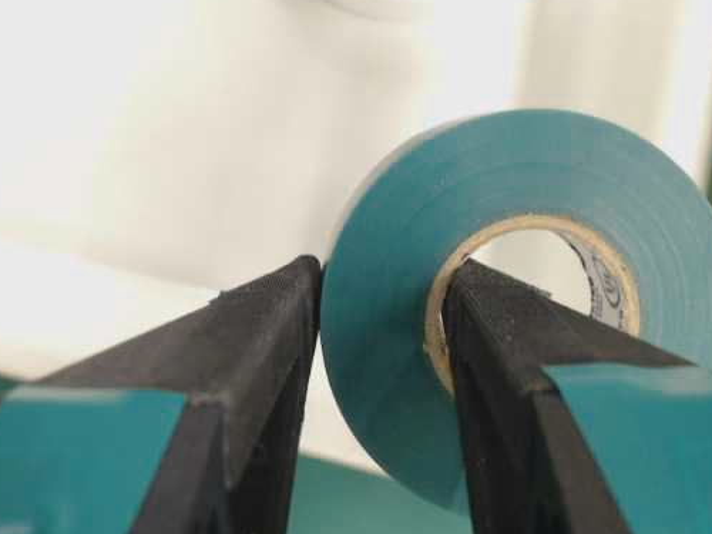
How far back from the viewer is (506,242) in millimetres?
230

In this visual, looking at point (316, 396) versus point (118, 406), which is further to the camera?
point (316, 396)

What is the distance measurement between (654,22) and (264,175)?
0.10m

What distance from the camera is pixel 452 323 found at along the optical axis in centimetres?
12.9

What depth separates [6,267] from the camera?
0.21 metres

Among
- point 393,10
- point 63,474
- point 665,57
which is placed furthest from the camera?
point 393,10

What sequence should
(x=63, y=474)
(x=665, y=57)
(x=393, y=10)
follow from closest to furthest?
1. (x=63, y=474)
2. (x=665, y=57)
3. (x=393, y=10)

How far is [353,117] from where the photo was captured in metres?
0.24

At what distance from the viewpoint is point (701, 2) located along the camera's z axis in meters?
0.20

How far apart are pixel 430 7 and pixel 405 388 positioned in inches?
5.08

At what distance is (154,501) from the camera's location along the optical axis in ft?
0.22

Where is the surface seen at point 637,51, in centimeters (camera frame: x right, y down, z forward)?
(6.8, -5.2, 21.7)

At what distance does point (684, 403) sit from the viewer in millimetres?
77

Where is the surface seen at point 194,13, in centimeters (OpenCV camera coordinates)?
(-4.4, -6.8, 24.3)

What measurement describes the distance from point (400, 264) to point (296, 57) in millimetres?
122

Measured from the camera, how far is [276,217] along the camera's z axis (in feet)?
0.78

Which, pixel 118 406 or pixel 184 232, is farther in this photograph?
pixel 184 232

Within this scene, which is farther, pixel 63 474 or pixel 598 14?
pixel 598 14

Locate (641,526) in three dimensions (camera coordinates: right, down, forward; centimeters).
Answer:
(2.0, 1.9, 6.5)

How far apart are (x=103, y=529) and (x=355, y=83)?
188 millimetres

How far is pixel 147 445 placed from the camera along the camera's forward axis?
7.4 centimetres

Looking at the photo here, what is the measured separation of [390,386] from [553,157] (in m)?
0.04

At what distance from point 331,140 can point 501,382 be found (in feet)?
0.51
